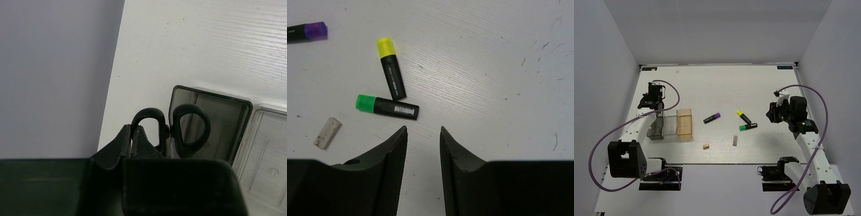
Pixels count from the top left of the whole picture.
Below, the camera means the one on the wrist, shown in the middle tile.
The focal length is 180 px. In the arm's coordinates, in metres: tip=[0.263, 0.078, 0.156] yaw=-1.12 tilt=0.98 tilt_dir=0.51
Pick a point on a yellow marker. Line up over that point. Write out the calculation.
Yellow marker: pixel (391, 67)
Going straight down, the gripper lands at: (434, 128)
Offset right in the image ≈ -0.071 m
Offset up in the image ≈ 0.099 m
Image right, in the arm's axes = (cos(yaw), sin(yaw)) = (cos(-1.12), sin(-1.12)) = (0.436, -0.900)
Image up, in the arm's axes = (-sin(yaw), cos(yaw)) = (0.900, 0.436)
Move = offset right × image right + offset up × image up = -0.071 × (0.436, -0.900) + 0.099 × (0.900, 0.436) = (0.058, 0.107) m
New position = tip + move = (0.263, 0.078) + (0.058, 0.107) = (0.321, 0.185) m
Length of the move = √(0.058² + 0.107²) = 0.122 m
Lined up before moving (within 0.02 m)? 0.122 ≥ 0.02, so no
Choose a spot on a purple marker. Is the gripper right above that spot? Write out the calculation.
Purple marker: pixel (307, 31)
Going straight down, the gripper lands at: (434, 128)
Offset right in the image ≈ -0.224 m
Offset up in the image ≈ 0.166 m
Image right, in the arm's axes = (cos(yaw), sin(yaw)) = (cos(-1.12), sin(-1.12)) = (0.436, -0.900)
Image up, in the arm's axes = (-sin(yaw), cos(yaw)) = (0.900, 0.436)
Move = offset right × image right + offset up × image up = -0.224 × (0.436, -0.900) + 0.166 × (0.900, 0.436) = (0.052, 0.274) m
New position = tip + move = (0.263, 0.078) + (0.052, 0.274) = (0.315, 0.352) m
Length of the move = √(0.052² + 0.274²) = 0.279 m
Lined up (within 0.02 m)? 0.279 ≥ 0.02, so no
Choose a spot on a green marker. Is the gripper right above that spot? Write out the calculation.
Green marker: pixel (386, 106)
Going straight down, the gripper lands at: (434, 128)
Offset right in the image ≈ -0.077 m
Offset up in the image ≈ 0.035 m
Image right, in the arm's axes = (cos(yaw), sin(yaw)) = (cos(-1.12), sin(-1.12)) = (0.436, -0.900)
Image up, in the arm's axes = (-sin(yaw), cos(yaw)) = (0.900, 0.436)
Move = offset right × image right + offset up × image up = -0.077 × (0.436, -0.900) + 0.035 × (0.900, 0.436) = (-0.002, 0.085) m
New position = tip + move = (0.263, 0.078) + (-0.002, 0.085) = (0.261, 0.163) m
Length of the move = √((-0.002)² + 0.085²) = 0.085 m
Lined up (within 0.02 m)? 0.085 ≥ 0.02, so no
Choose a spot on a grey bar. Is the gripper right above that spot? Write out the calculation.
Grey bar: pixel (327, 132)
Going straight down, the gripper lands at: (434, 128)
Offset right in the image ≈ -0.181 m
Offset up in the image ≈ -0.010 m
Image right, in the arm's axes = (cos(yaw), sin(yaw)) = (cos(-1.12), sin(-1.12)) = (0.436, -0.900)
Image up, in the arm's axes = (-sin(yaw), cos(yaw)) = (0.900, 0.436)
Move = offset right × image right + offset up × image up = -0.181 × (0.436, -0.900) + (-0.010) × (0.900, 0.436) = (-0.088, 0.159) m
New position = tip + move = (0.263, 0.078) + (-0.088, 0.159) = (0.175, 0.237) m
Length of the move = √((-0.088)² + 0.159²) = 0.182 m
Lined up (within 0.02 m)? 0.182 ≥ 0.02, so no
